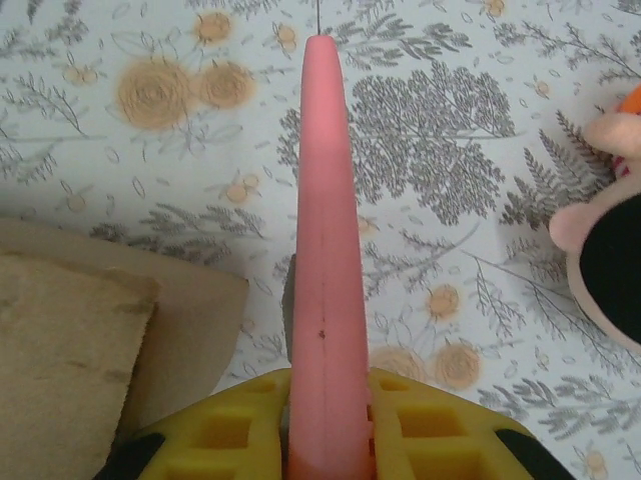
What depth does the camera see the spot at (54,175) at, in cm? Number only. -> 22.1
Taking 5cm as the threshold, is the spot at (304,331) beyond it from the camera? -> yes
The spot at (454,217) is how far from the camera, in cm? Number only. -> 24.5
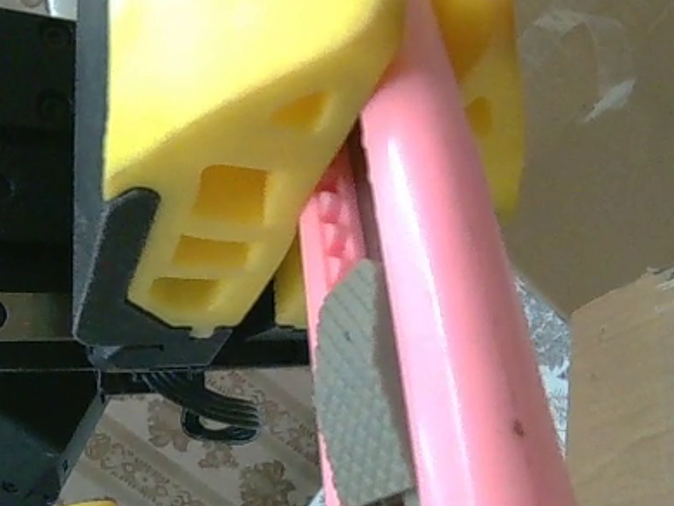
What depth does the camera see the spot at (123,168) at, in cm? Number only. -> 7.2
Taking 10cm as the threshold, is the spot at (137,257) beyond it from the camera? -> no
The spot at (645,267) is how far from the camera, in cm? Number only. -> 56.0
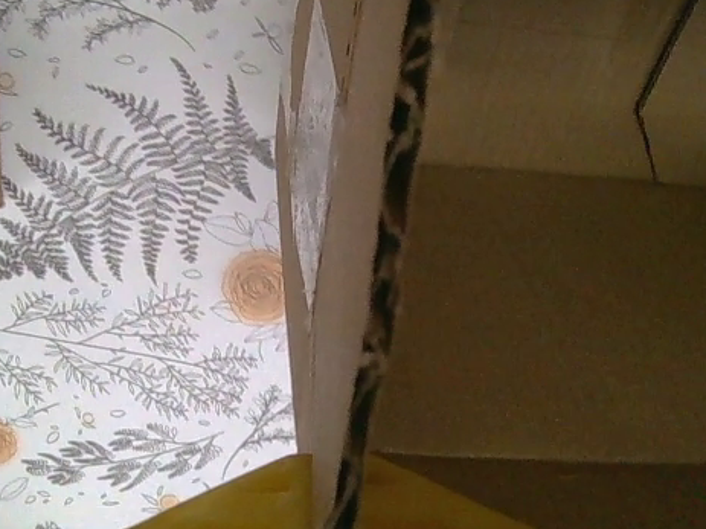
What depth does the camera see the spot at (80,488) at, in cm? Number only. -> 32.6
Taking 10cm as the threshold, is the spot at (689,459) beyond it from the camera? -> yes
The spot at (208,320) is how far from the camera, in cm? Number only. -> 31.1
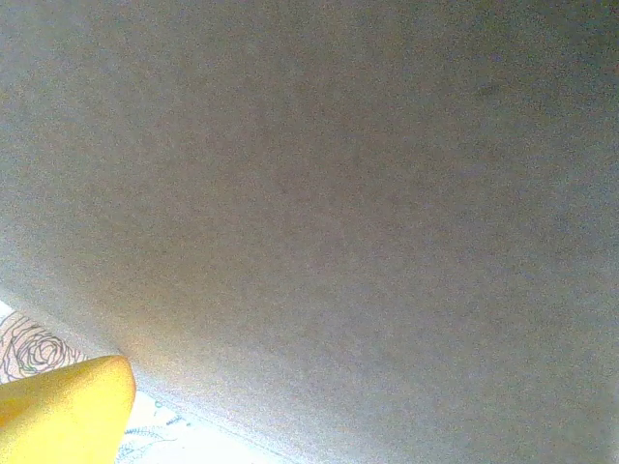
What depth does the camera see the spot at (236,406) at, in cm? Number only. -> 10.0
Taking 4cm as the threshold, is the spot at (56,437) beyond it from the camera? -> yes
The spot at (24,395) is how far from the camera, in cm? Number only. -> 7.3
